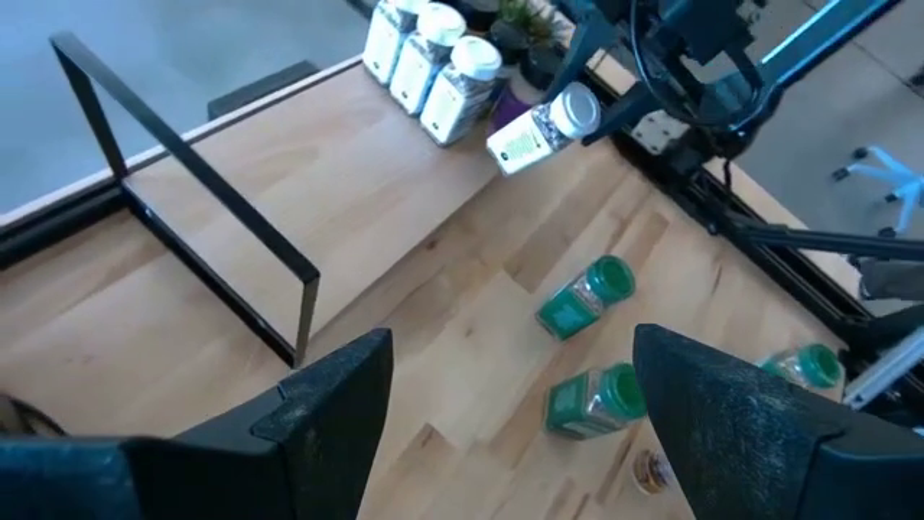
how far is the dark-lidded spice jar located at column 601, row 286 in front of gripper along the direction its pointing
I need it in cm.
Around 29.0 centimetres
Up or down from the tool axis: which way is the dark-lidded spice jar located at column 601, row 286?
Down
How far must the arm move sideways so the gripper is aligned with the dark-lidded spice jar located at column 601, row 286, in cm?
Right by 11.1 centimetres
